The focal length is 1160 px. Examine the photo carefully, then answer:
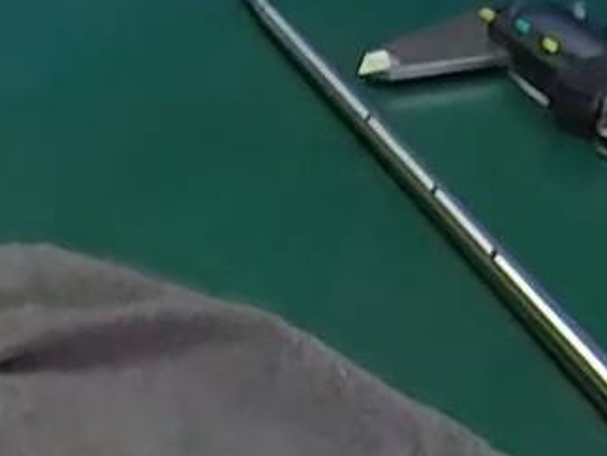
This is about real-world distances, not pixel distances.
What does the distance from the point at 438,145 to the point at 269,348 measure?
13.0cm

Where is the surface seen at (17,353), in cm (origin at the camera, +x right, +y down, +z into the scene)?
(-6.0, 2.6, 24.6)

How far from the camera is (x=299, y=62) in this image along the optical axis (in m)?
0.351

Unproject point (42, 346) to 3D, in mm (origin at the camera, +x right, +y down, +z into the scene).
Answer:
(-54, 25, 245)

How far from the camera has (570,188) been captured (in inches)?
12.57

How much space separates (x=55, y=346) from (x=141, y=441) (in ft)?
0.103

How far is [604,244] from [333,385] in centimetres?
11.2

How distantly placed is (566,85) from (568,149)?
1.8 centimetres

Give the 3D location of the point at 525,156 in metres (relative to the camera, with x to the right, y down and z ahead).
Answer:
(0.064, -0.021, 0.332)

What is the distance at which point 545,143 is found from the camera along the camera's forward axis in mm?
329

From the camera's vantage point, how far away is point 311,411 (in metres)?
0.226

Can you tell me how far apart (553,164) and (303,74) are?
80 mm

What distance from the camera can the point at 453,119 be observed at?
1.139ft

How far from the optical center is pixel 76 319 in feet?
0.813

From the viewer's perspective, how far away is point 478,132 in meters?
0.343

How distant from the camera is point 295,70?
0.354 meters

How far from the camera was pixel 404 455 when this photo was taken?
216 mm
